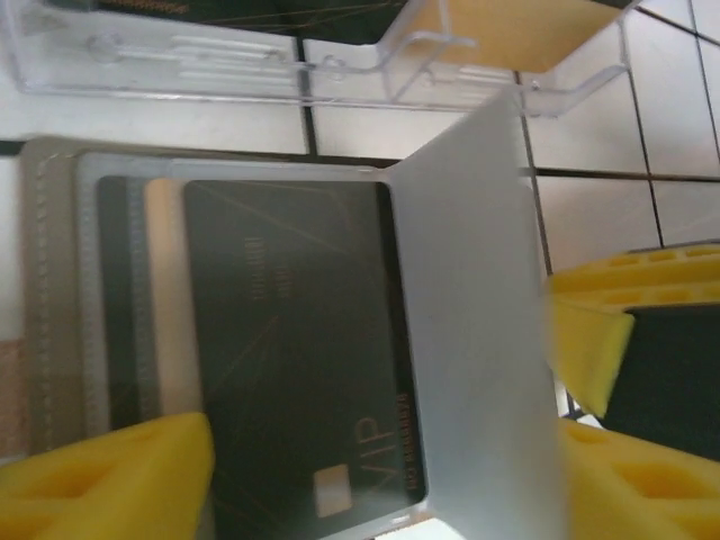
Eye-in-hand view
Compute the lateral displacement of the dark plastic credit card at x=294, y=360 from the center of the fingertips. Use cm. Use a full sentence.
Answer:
Relative to the jaws, the side-to-side position of the dark plastic credit card at x=294, y=360 is 1.7cm left.
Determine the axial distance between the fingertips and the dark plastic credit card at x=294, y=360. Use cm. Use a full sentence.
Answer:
The forward distance from the fingertips along the approach axis to the dark plastic credit card at x=294, y=360 is 1.7cm.
